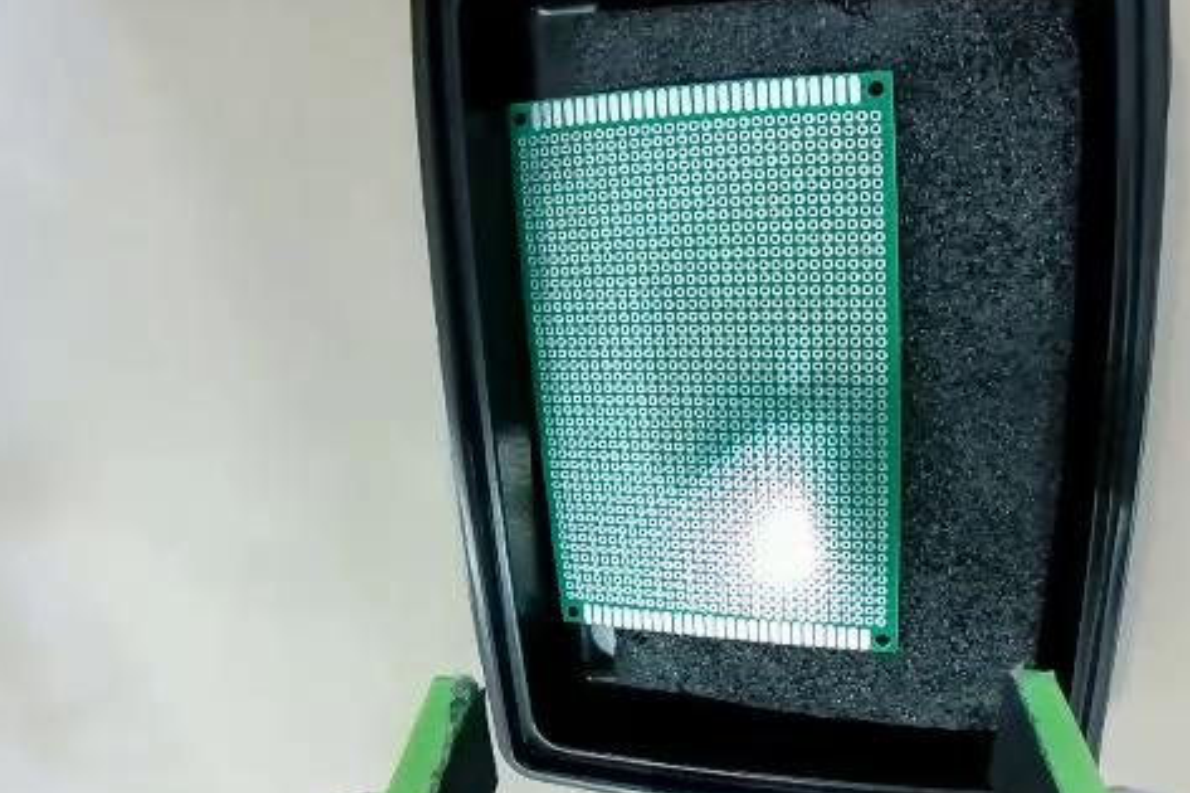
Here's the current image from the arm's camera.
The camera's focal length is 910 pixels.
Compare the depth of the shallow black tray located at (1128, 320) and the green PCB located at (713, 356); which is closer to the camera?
the shallow black tray
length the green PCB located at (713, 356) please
around 12.1 centimetres
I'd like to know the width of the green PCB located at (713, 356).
around 7.8 centimetres
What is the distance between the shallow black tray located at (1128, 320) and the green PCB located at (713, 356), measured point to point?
around 8.3 centimetres
